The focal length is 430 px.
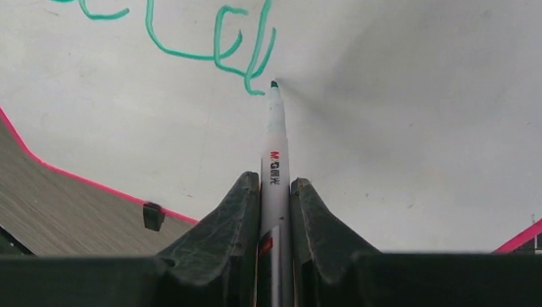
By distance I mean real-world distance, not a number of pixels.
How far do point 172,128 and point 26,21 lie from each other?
0.09 metres

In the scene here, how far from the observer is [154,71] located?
0.703 ft

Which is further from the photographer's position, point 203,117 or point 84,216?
point 84,216

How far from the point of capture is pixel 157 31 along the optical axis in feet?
0.62

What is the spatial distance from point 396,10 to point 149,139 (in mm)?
187

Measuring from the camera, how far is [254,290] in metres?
0.11

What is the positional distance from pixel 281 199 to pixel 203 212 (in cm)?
22.1

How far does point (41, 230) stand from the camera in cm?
42.3

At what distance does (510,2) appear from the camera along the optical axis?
0.12 metres

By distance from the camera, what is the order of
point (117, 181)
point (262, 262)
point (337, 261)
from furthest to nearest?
1. point (117, 181)
2. point (262, 262)
3. point (337, 261)

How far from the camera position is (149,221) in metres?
0.39

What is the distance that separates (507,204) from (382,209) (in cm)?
6.4

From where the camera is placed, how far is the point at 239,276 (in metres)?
0.08

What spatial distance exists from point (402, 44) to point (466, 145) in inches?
2.24

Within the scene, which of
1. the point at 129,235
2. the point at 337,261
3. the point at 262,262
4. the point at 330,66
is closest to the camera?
the point at 337,261

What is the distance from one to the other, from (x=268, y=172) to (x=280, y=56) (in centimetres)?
5.8

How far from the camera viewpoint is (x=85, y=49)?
0.22 meters

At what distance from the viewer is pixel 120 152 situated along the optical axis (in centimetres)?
30.6

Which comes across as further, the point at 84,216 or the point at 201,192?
the point at 84,216

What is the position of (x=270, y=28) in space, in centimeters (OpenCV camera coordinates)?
(0.0, -4.9, 16.3)

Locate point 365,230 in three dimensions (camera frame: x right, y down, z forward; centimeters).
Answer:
(5.8, 4.7, 26.3)

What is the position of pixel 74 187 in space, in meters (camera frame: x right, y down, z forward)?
(-0.186, 0.032, 0.408)
